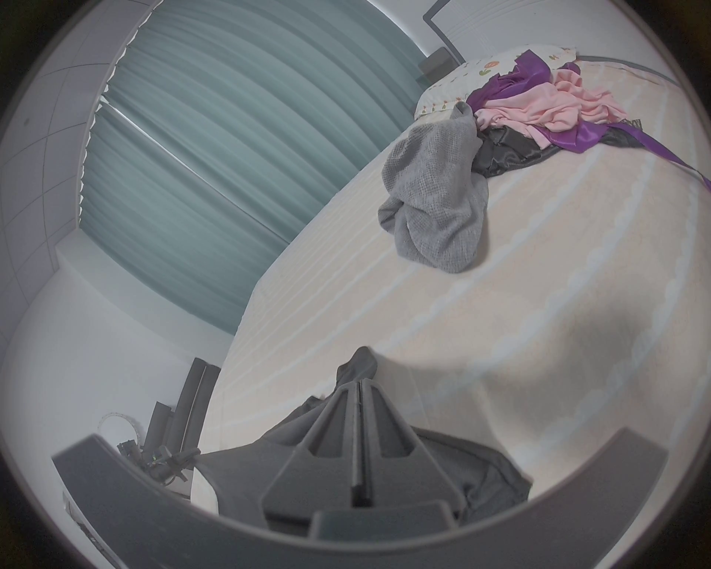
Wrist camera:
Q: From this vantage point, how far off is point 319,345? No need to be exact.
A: 13 inches
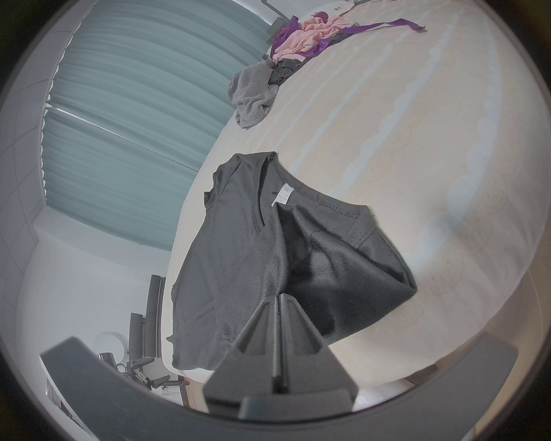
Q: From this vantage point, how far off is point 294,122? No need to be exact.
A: 8 inches
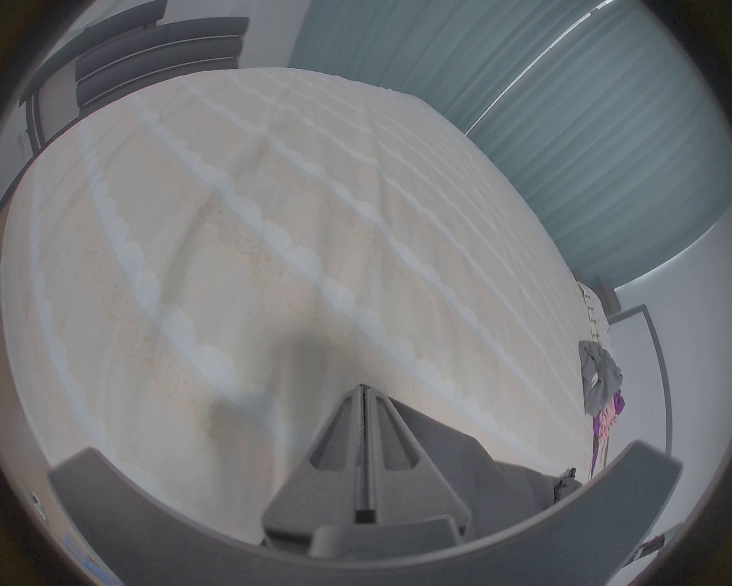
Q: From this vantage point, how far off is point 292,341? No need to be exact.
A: 4 inches
